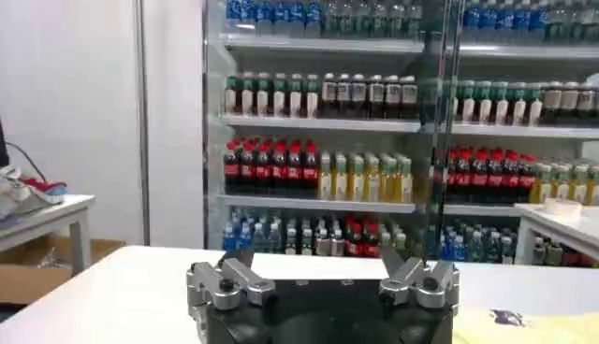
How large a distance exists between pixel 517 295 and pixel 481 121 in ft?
3.521

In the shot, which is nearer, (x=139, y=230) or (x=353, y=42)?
(x=353, y=42)

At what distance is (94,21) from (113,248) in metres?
1.441

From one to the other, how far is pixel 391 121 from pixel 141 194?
1639 millimetres

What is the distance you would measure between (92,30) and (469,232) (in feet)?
7.989

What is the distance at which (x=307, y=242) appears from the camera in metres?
1.424

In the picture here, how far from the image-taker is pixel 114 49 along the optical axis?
191.5 cm

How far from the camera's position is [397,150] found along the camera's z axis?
5.464 feet

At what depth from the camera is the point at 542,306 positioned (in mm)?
489

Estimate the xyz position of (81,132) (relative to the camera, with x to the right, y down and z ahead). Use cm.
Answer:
(-142.6, -28.8, 199.8)

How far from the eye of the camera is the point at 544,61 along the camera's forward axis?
4.704 ft

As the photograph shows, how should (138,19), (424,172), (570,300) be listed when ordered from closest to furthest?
(570,300), (424,172), (138,19)

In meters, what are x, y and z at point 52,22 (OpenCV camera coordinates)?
(-1.537, -0.953, 1.904)

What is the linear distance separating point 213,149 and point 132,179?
1017mm

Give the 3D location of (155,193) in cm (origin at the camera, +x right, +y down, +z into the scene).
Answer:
(-95.7, 11.7, 203.6)

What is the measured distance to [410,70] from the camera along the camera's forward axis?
1.487 meters

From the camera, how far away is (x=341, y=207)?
1370 mm

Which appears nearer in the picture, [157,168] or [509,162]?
[509,162]

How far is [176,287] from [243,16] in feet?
4.076

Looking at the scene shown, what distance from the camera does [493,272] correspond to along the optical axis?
0.595m

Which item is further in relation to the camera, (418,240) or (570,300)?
(418,240)

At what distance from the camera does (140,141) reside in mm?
1979

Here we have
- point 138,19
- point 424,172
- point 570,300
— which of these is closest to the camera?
point 570,300
